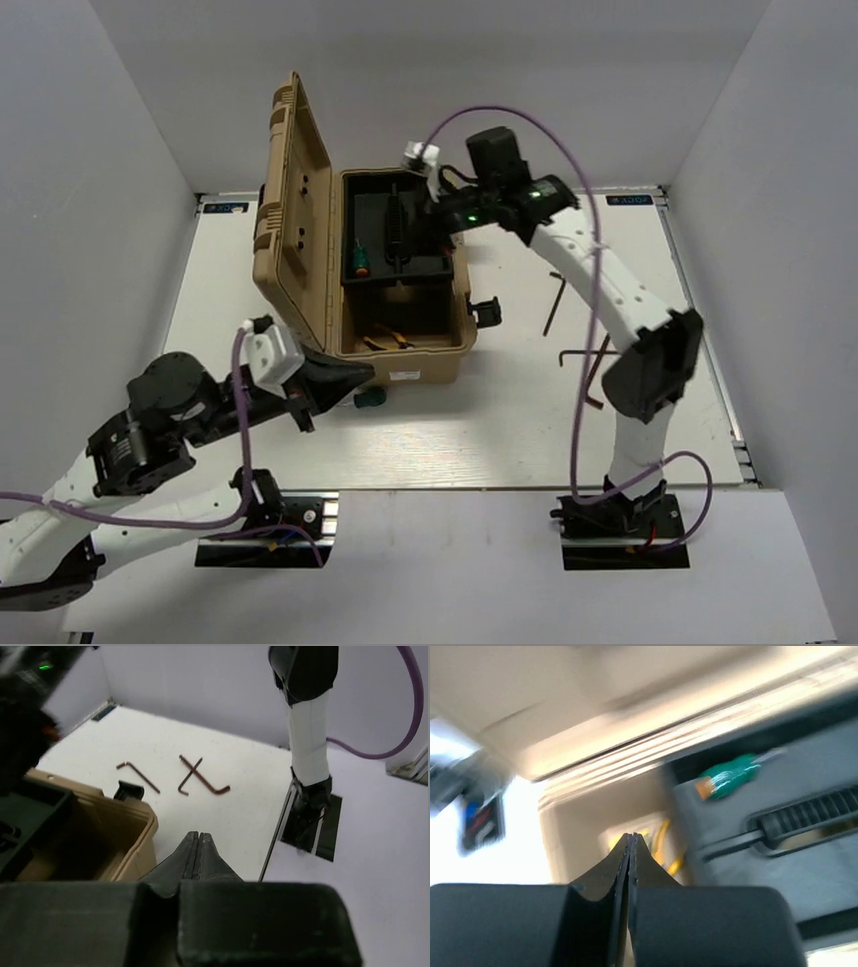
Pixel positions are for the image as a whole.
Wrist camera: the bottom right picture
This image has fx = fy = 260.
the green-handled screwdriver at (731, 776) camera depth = 27.5 centimetres
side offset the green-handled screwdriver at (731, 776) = 9.7 centimetres to the right
